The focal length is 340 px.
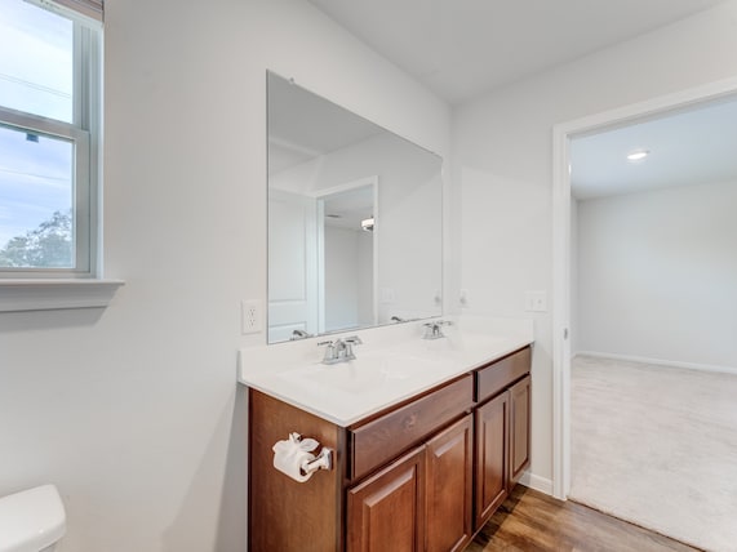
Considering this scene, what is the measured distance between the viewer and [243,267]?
4.36 ft

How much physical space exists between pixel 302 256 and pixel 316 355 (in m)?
0.45

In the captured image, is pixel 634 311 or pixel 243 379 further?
pixel 634 311

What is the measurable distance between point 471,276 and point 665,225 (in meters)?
4.24

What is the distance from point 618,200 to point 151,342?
19.9 ft

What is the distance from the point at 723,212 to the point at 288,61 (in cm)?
566

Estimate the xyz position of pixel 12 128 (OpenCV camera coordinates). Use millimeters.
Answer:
(-955, -397, 960)

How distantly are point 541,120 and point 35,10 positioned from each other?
223 centimetres

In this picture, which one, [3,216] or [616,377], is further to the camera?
[616,377]

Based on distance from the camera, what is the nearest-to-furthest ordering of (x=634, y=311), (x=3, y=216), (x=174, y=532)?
1. (x=3, y=216)
2. (x=174, y=532)
3. (x=634, y=311)

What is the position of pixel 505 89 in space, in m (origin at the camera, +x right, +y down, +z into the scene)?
(0.88, -1.19, 2.18)

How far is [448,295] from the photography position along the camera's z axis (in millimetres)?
2367

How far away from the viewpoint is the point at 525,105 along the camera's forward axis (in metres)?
2.09

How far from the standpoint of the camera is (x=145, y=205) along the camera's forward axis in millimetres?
1107

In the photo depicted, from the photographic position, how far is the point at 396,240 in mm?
2075

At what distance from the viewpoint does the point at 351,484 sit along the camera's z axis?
3.21ft

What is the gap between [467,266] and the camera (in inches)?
92.3

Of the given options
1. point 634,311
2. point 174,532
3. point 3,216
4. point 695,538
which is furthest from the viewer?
point 634,311

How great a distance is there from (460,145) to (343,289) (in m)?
1.40

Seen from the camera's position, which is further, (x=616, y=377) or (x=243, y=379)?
(x=616, y=377)

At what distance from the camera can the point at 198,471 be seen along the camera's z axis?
1201 mm

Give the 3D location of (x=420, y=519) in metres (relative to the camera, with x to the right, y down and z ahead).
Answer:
(0.18, 0.86, 1.21)

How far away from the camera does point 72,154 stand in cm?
105
